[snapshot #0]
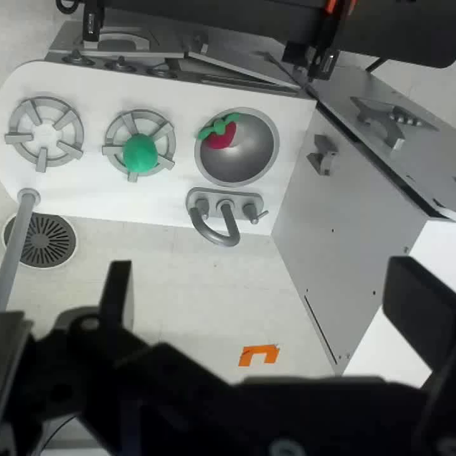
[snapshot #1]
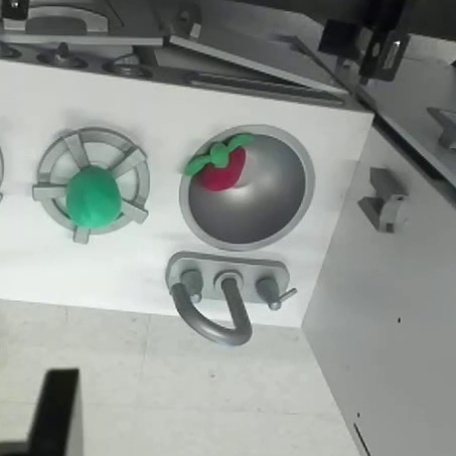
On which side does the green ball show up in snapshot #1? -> Left.
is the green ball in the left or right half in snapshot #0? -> Left.
